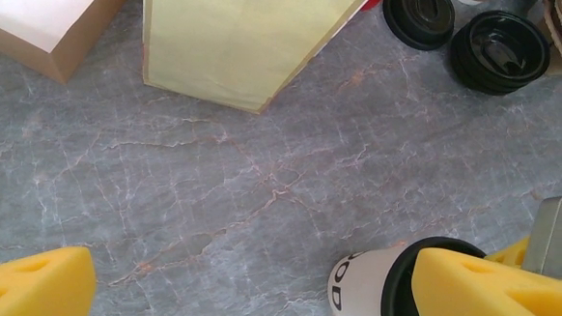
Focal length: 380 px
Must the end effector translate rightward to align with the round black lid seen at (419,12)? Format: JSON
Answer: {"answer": true}
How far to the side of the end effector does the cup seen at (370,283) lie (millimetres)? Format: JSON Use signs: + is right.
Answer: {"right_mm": 81}
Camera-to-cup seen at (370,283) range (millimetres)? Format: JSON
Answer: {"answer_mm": 259}
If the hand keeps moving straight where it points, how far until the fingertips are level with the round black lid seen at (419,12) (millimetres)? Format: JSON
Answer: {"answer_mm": 367}
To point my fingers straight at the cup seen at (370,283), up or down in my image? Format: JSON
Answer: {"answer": "down"}
